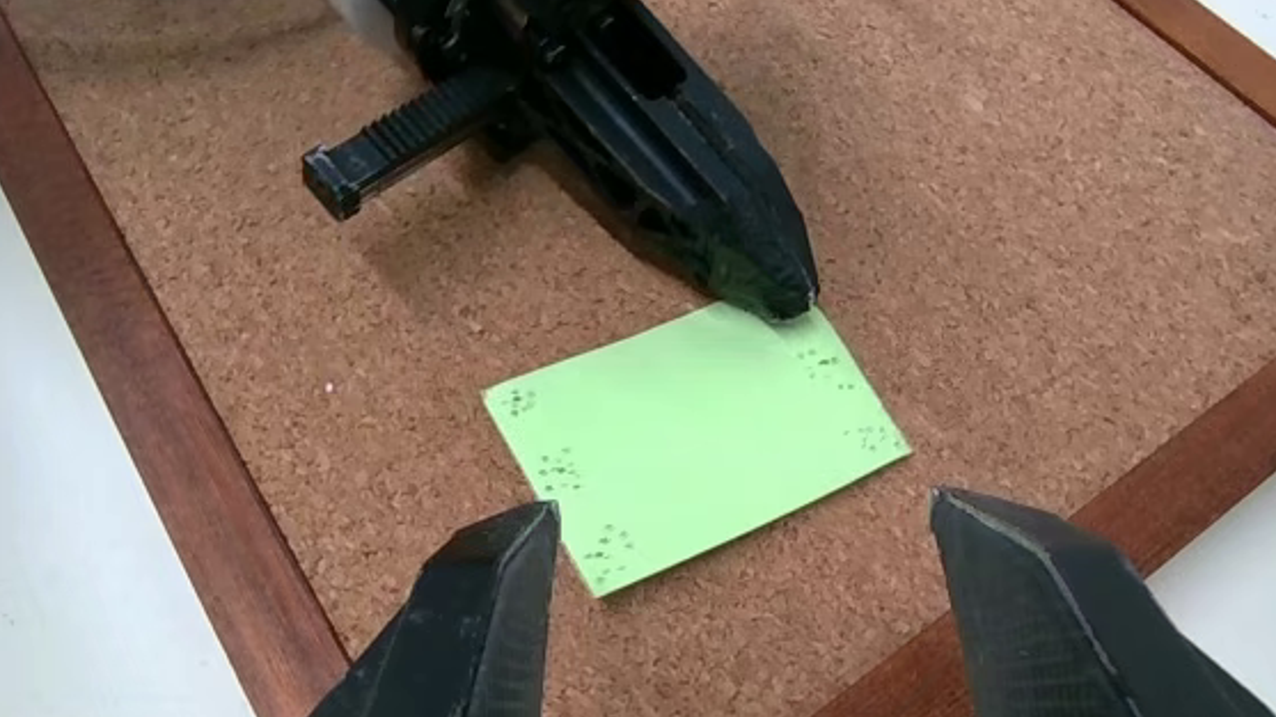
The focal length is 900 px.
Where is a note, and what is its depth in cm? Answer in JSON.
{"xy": [695, 440], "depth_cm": 18.7}
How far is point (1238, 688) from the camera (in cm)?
6.6
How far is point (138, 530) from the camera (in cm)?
18.4
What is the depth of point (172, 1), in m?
0.239
